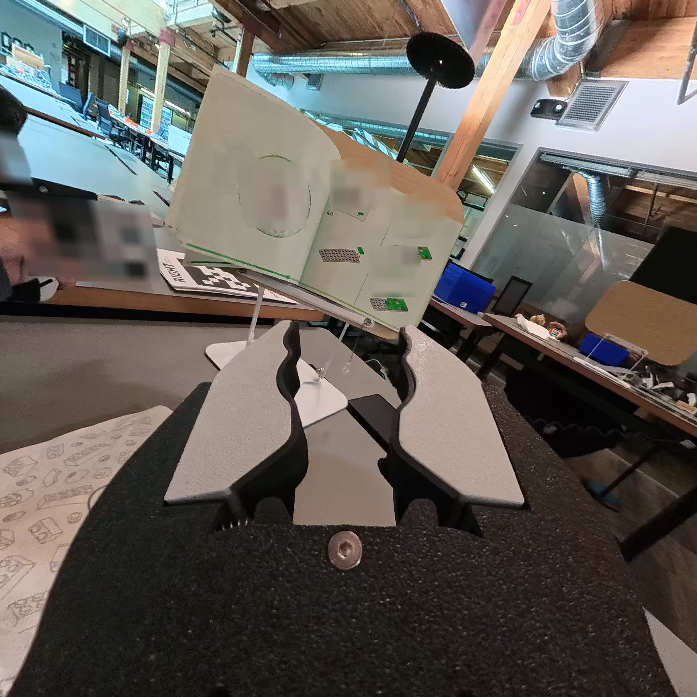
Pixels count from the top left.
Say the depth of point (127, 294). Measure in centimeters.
Its depth is about 46.1 cm.
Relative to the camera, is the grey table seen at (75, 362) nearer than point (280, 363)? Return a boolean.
false
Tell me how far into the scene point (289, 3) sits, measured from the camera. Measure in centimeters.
Approximately 397.7 cm.
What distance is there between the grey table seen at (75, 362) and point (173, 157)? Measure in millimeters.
My estimate is 5358 mm.
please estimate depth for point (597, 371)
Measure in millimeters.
Its depth is about 1264 mm.
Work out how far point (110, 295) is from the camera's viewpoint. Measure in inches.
That's 17.6 in.
